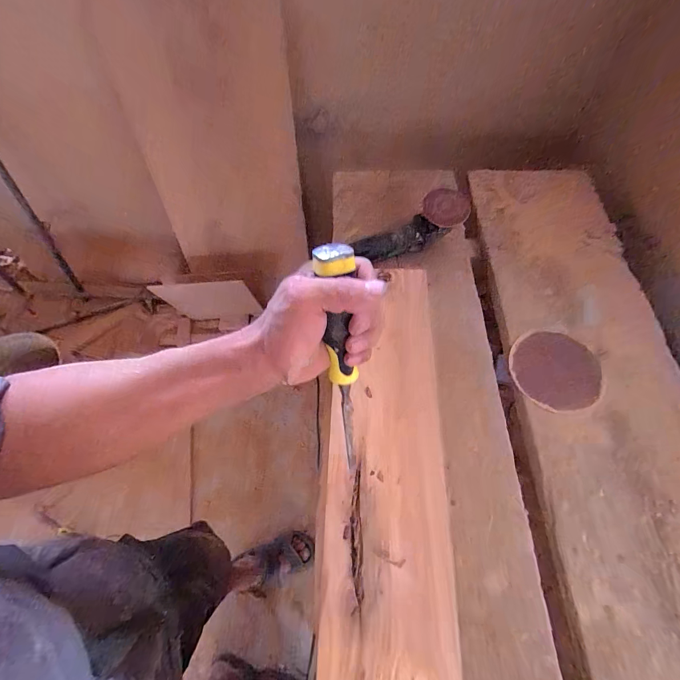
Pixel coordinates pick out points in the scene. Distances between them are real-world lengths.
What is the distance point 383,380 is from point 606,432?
41.9cm

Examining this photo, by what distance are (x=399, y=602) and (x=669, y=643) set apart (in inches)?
16.16

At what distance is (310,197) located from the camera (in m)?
1.139

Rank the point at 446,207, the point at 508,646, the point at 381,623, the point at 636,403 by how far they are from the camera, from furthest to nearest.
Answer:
the point at 446,207 > the point at 636,403 > the point at 508,646 > the point at 381,623

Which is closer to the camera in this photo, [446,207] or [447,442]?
[447,442]

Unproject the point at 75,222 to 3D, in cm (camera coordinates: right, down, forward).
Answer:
(-109.0, -48.4, 139.5)

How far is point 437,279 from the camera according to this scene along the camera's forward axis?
2.549ft

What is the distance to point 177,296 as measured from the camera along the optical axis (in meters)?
1.236

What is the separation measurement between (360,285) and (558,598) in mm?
564

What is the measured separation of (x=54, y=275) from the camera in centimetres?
160.7

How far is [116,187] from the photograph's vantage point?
127.1 centimetres

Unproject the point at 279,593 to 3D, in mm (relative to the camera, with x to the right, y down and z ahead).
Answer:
(-188, 784, 1049)

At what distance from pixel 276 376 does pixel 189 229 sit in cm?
134.3

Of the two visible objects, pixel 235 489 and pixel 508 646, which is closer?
pixel 508 646

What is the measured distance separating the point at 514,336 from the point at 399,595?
1.691 feet

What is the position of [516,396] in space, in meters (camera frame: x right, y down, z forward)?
(0.329, 0.106, 0.633)

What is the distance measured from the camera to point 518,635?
0.467m

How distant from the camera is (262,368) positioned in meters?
0.272

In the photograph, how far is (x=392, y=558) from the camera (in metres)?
0.390

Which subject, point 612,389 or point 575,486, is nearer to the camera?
point 575,486

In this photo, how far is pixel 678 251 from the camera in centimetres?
80.6

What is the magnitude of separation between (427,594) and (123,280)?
1736 mm

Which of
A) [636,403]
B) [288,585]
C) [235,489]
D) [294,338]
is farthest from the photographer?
[235,489]
